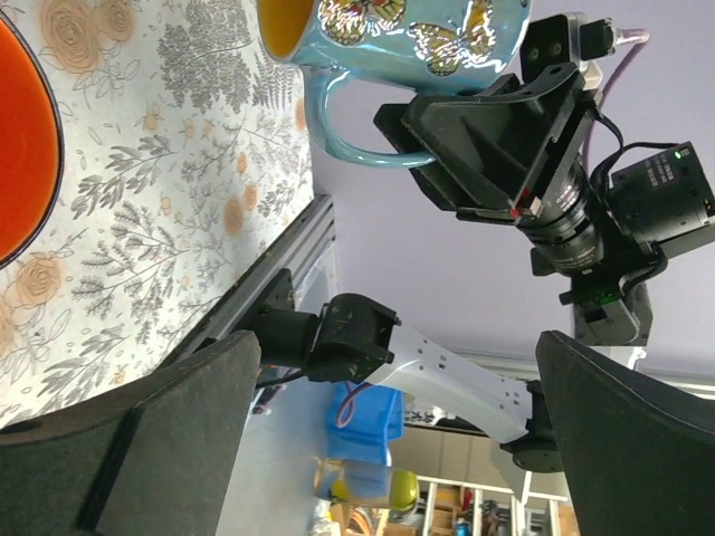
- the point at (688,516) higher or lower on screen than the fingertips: Lower.
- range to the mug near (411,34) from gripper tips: 13.5 cm.
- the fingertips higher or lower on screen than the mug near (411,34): Lower.
